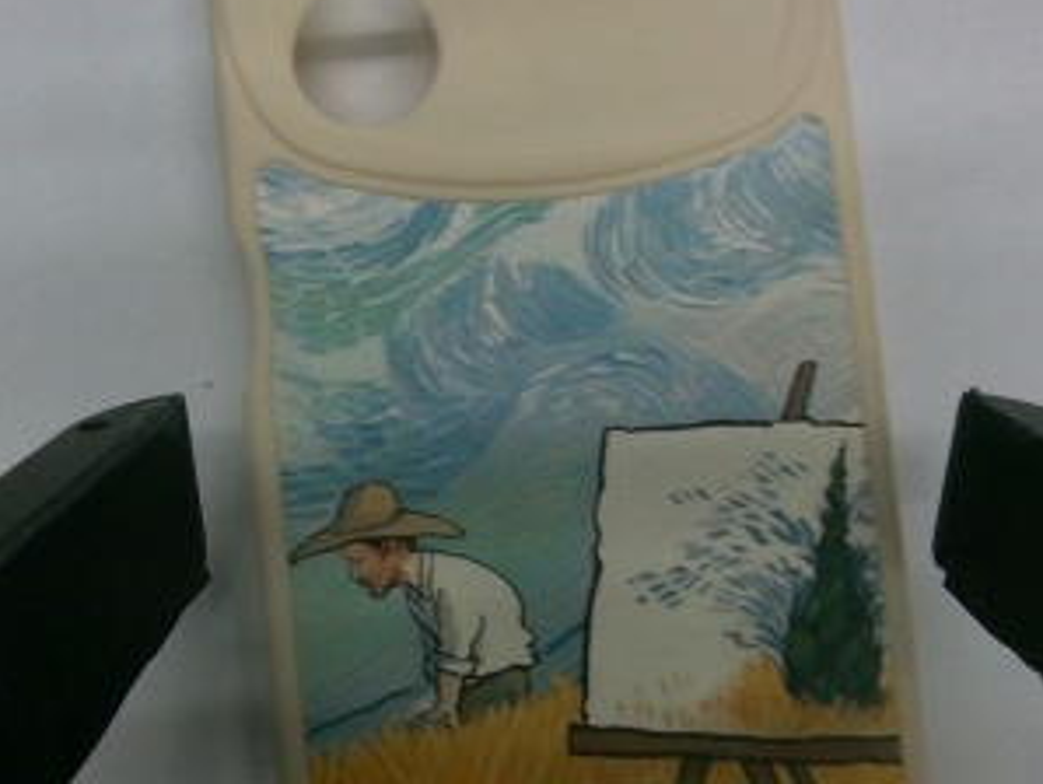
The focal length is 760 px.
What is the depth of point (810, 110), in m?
0.103
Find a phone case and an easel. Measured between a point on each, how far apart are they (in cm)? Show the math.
Phone case: pixel (582, 572), depth: about 9.6 cm
Easel: pixel (596, 740), depth: about 9.5 cm
Offset in the image plane: about 2.1 cm
Depth offset = 9.6 - 9.5 = 0.1 cm
Distance = sqrt(offset in the image plane^2 + depth offset^2) = sqrt(2.1^2 + 0.1^2) = 2.1 cm
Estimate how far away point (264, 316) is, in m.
0.098
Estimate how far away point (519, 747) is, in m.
0.095
